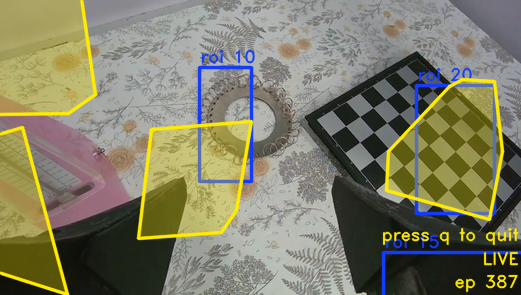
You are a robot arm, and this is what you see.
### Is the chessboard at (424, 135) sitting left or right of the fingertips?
right

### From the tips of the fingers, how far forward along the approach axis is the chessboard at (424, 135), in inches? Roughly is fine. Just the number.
9

